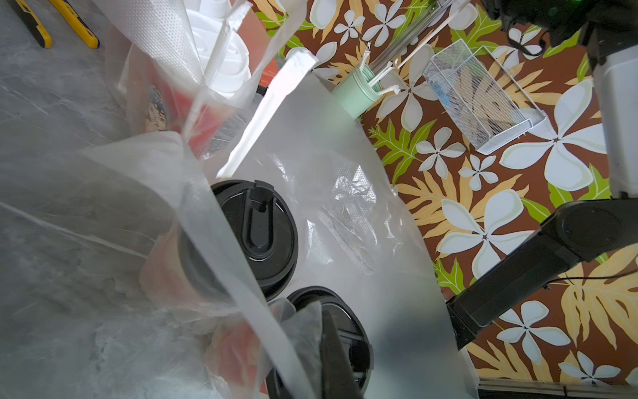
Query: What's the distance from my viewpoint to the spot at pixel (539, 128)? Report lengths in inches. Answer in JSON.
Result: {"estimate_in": 22.1}
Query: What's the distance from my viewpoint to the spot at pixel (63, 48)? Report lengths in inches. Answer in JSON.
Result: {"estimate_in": 11.1}
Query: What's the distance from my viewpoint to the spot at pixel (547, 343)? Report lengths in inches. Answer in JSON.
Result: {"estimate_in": 22.2}
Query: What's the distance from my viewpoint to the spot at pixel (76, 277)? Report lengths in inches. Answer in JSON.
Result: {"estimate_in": 8.5}
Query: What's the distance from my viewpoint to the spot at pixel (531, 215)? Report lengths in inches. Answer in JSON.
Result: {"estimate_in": 22.8}
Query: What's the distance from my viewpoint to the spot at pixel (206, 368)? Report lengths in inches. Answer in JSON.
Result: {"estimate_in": 9.8}
